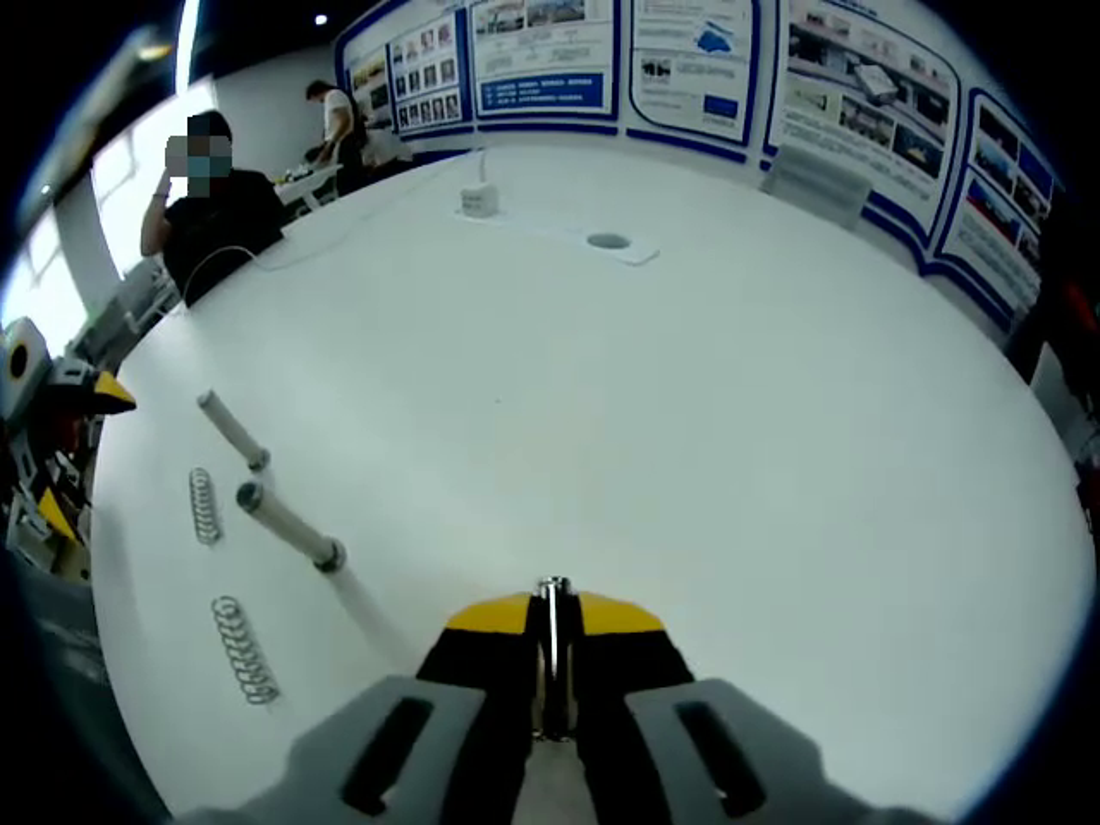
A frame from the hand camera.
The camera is 13.7 centimeters above the tabletop.
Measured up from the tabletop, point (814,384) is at 0.0 centimeters.
